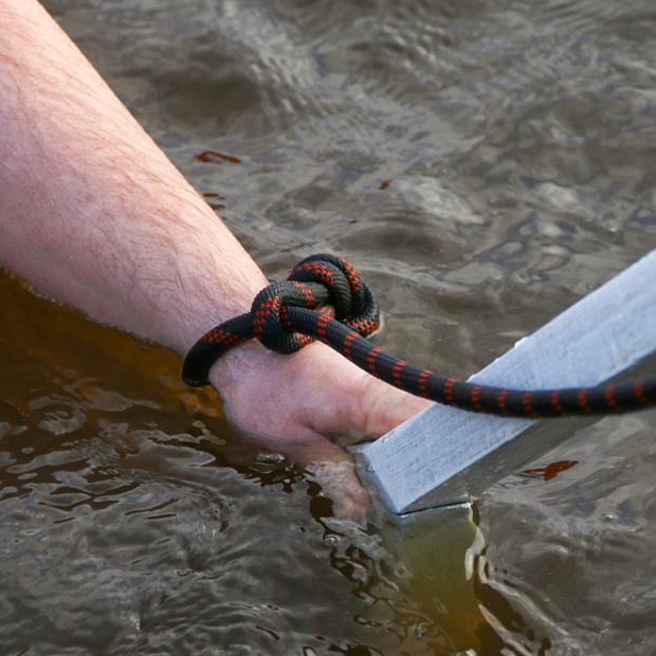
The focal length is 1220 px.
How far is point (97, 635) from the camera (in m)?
0.56
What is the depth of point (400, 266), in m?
0.77
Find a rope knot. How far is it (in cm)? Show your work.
Position in the image: (274, 310)
Endpoints: (182, 369), (361, 279)
Size in pixels = sqrt((361 - 182)**2 + (369 - 279)**2) = 200 px
Real size ~ 10.0 cm
Depth = focal length * real size / size in pixels = 1220 * 10.0 / 200 = 61.0 cm
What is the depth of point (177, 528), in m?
0.61
